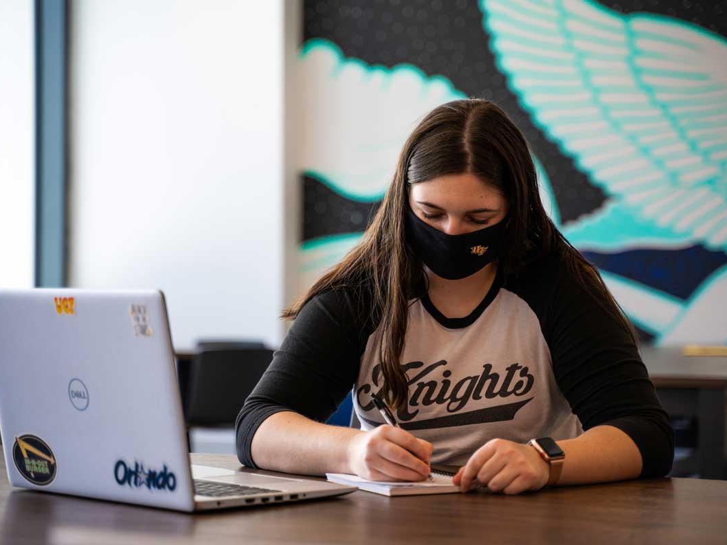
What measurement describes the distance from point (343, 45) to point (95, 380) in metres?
4.12

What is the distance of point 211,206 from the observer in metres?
4.90

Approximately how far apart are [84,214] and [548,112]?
7.97 feet

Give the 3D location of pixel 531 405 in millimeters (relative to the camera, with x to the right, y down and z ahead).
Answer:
(280, 221, 1615)

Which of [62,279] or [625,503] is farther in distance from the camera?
[62,279]

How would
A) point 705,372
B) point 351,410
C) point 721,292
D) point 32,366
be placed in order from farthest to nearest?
point 721,292
point 705,372
point 351,410
point 32,366

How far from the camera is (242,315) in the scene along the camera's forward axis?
4.88 m

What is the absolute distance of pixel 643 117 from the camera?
14.9ft

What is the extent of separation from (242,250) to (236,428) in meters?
3.34

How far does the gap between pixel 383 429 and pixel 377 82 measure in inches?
152

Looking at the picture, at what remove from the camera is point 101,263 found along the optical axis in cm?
505

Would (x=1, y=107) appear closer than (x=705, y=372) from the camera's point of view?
No

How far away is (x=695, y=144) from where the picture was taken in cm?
445

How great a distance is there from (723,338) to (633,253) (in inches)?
21.7

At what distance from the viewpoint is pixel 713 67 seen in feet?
14.5

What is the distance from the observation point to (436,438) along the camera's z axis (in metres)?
1.62

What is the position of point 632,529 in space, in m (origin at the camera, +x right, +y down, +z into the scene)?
(0.29, 0.28, 1.04)

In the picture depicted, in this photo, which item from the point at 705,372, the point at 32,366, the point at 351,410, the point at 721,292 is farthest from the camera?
the point at 721,292

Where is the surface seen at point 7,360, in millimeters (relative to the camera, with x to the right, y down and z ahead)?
(-453, 112, 1228)

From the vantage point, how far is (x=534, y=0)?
15.4ft

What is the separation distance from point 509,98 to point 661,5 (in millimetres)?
806

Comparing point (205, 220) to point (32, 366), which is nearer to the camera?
point (32, 366)

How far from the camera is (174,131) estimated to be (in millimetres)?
4939
